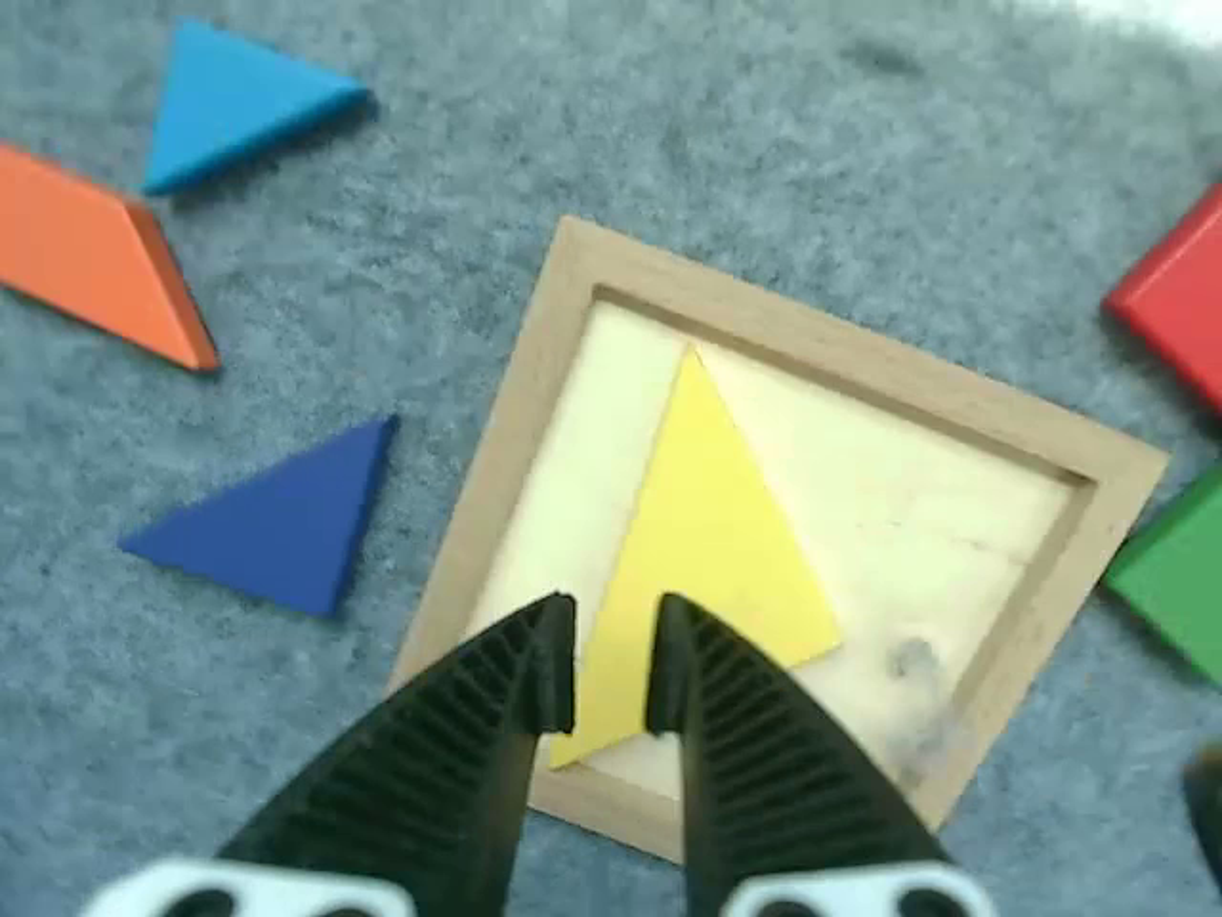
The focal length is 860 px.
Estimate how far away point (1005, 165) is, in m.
0.157
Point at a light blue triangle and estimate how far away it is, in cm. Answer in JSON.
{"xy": [231, 100], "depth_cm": 15.3}
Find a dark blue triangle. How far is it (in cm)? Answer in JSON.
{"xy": [289, 526], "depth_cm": 17.4}
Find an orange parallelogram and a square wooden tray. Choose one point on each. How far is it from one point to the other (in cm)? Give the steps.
Orange parallelogram: pixel (96, 258), depth ≈ 16.4 cm
Square wooden tray: pixel (860, 369), depth ≈ 15.9 cm
Offset across the image ≈ 14.5 cm
Depth offset = 16.4 - 15.9 = 0.5 cm
Straight-line distance = √(offset across the image² + depth offset²) = √(14.5² + 0.5²) = 14.5 cm
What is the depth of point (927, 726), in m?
0.180
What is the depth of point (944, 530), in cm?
17.2
